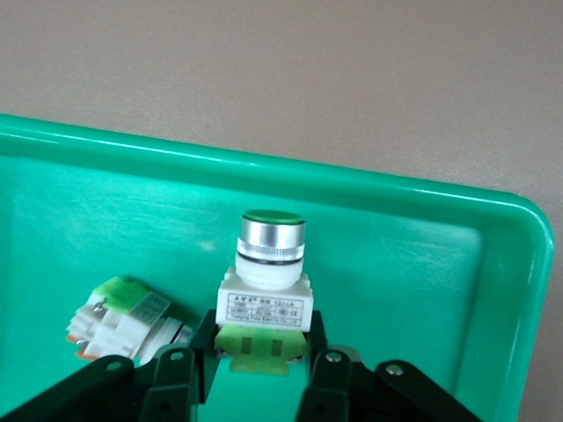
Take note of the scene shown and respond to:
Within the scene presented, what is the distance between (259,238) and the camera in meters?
0.13

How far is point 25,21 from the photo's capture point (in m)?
0.18

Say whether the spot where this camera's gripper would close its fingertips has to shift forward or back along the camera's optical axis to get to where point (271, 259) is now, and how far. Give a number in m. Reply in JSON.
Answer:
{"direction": "back", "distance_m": 0.030}

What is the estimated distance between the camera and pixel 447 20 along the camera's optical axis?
0.19 meters

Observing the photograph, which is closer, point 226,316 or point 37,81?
point 226,316

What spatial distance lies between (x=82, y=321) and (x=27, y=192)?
0.09 metres

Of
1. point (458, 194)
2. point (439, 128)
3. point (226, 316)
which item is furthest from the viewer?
point (439, 128)

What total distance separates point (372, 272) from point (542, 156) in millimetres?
120

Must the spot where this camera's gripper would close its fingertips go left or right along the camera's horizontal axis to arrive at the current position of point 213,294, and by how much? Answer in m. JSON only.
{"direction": "left", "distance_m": 0.031}

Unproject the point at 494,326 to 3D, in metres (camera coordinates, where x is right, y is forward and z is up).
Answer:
(0.119, 0.190, -0.063)

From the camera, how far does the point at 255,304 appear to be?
13.6cm

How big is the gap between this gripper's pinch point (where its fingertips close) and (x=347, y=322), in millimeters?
62

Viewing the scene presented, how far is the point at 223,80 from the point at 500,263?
0.19 m

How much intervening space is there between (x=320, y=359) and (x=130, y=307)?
104 millimetres

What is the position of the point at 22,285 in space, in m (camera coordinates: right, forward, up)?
(-0.152, 0.197, -0.041)

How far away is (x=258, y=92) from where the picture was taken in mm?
189

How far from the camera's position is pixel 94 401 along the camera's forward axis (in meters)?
0.10

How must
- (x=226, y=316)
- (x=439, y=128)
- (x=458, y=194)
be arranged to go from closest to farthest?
1. (x=226, y=316)
2. (x=458, y=194)
3. (x=439, y=128)

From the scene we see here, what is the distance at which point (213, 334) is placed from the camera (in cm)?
13.9

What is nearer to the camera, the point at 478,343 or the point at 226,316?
the point at 226,316

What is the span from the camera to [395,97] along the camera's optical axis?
7.52 inches

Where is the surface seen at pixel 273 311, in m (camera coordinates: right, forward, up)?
(-0.004, 0.136, -0.039)

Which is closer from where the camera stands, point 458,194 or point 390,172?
point 458,194

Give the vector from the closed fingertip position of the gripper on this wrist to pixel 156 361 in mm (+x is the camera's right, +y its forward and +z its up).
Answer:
(-36, -42, 9)

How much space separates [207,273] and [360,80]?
14.0 centimetres

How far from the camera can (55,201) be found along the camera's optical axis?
192 mm

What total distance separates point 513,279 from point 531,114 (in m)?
0.10
